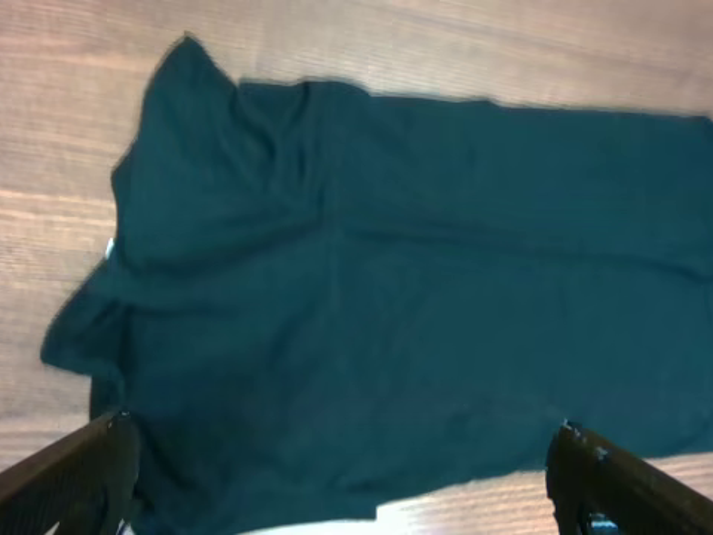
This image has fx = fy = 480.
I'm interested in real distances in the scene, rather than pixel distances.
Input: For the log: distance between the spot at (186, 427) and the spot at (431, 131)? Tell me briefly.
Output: Around 32 centimetres, point to point.
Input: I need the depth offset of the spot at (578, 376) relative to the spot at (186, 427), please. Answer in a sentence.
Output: Depth difference is 9 centimetres.
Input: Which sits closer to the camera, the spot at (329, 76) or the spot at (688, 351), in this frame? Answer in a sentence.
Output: Pretty sure it's the spot at (329, 76).
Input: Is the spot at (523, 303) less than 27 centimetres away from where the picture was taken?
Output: No.
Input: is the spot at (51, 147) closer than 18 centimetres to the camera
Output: No.
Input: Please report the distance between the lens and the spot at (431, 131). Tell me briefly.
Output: Depth: 43 centimetres.
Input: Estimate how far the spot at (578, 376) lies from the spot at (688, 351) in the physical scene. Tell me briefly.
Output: Roughly 13 centimetres in a straight line.
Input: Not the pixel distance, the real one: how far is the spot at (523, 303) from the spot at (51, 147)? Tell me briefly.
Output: Straight line: 41 centimetres.
